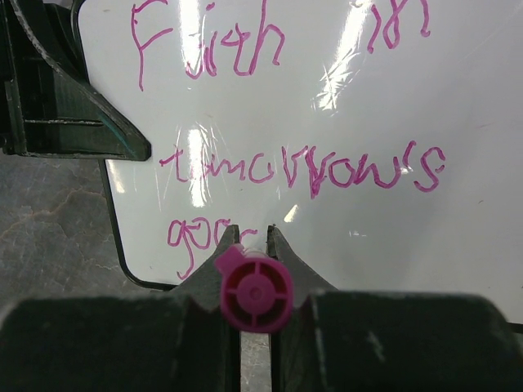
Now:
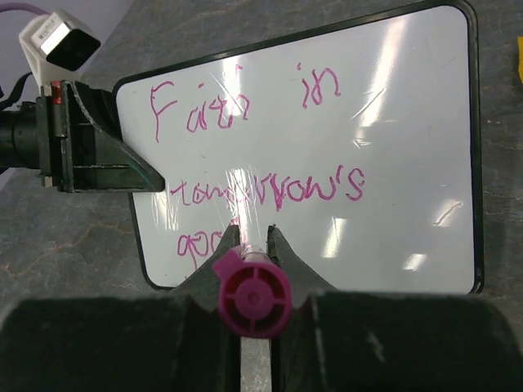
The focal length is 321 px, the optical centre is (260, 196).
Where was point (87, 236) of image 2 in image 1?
[68, 203]
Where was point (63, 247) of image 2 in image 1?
[40, 214]
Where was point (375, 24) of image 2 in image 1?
out of view
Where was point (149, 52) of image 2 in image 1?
out of view
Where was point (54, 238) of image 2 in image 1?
[29, 202]
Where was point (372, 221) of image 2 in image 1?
[449, 224]
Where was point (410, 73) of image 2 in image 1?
out of view
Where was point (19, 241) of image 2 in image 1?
out of view
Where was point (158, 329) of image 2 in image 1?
on the gripper
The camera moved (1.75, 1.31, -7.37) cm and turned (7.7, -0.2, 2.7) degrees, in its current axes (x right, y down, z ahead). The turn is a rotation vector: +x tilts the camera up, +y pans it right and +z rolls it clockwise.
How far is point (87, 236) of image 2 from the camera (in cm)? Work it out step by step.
In image 1: (68, 203)
Lens distortion: small
With the camera's turn undone = (68, 203) rotated by (-7.7, 0.2, -2.7) degrees = (68, 256)
Disparity in y = 256 − 236 = 20 px
Pixels from centre = 256 − 196 = 60 px
Depth = (focal length × move down − pixels from centre × move ahead) / disparity = (321 × 1.31 − 60 × (-7.37)) / 20 = (420.51 − (-442.2)) / 20 = 862.71 / 20 = 43.1 cm
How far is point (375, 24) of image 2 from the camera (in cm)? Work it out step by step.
In image 1: out of view, so can't triangulate
Depth by eye ≈ 21.3 cm
